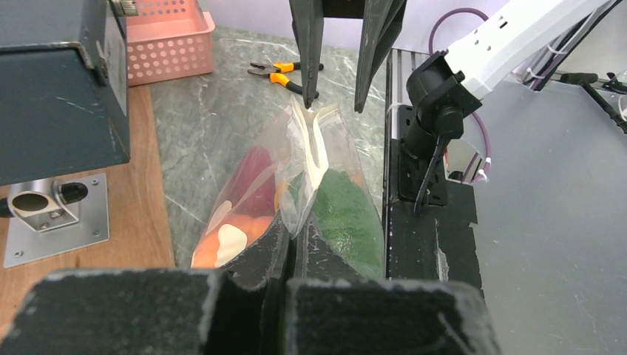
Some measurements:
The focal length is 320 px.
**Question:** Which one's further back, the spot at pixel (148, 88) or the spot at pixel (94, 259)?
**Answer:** spot at pixel (148, 88)

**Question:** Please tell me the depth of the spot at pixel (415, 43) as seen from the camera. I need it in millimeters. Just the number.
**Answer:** 672

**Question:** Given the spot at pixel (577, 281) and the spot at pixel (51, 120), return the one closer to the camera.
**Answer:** spot at pixel (51, 120)

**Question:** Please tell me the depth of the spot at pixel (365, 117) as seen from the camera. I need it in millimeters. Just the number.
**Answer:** 546

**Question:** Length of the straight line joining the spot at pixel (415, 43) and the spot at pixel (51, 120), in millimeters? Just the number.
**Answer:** 708

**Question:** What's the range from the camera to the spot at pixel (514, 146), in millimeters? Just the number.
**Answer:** 539

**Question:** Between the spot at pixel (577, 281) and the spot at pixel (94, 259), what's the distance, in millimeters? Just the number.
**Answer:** 581

